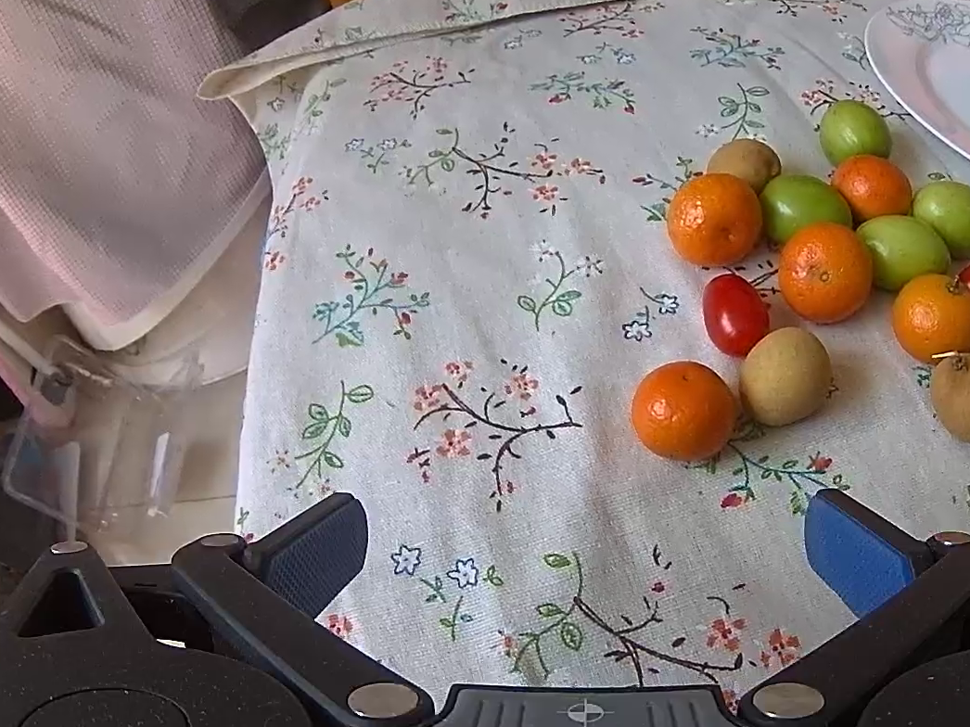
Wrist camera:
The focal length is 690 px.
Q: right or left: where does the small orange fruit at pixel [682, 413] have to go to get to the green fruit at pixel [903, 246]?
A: Right
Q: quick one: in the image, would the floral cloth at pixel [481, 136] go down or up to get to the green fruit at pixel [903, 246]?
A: Down
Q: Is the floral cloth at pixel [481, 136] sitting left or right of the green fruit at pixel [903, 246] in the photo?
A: Left
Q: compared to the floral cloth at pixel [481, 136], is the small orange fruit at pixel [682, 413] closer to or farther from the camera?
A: Closer
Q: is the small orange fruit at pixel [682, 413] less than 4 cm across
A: Yes
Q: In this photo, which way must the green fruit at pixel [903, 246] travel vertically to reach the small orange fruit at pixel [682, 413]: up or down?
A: Down
